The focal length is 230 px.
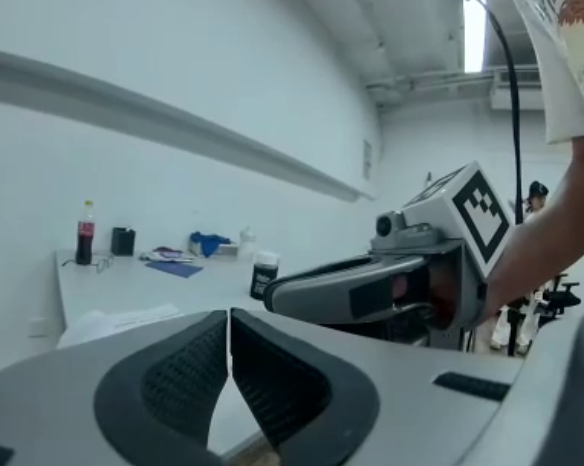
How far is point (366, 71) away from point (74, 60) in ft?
10.966

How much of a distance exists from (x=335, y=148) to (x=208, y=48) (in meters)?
1.649

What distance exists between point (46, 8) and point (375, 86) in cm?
369.2

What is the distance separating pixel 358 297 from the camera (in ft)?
0.448

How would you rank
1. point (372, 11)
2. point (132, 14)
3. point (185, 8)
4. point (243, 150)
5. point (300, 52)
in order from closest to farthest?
1. point (132, 14)
2. point (185, 8)
3. point (243, 150)
4. point (300, 52)
5. point (372, 11)

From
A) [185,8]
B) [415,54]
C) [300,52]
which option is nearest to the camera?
[185,8]

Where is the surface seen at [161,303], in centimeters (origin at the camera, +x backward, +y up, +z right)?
(-56.8, -20.9, -34.7)

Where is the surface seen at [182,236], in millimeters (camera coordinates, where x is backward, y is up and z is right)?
(-1212, -30, -609)

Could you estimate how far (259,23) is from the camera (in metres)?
1.252

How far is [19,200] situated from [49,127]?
342 millimetres

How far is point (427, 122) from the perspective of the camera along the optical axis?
3.376 m

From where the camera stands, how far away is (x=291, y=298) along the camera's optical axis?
0.464ft

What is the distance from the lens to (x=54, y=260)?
2.167 ft

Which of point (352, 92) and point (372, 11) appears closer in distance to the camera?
point (372, 11)

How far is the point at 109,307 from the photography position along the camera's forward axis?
0.447 meters

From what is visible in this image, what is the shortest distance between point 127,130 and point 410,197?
12.384ft

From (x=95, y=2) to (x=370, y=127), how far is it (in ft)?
11.637

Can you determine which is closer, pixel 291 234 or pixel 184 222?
pixel 184 222

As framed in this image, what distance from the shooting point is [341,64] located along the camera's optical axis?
2.387 meters

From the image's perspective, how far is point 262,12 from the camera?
125.6 cm

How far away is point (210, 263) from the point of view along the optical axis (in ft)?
3.627

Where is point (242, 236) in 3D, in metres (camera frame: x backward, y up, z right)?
(-1.212, -0.020, -0.258)

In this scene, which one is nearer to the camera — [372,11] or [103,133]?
[103,133]
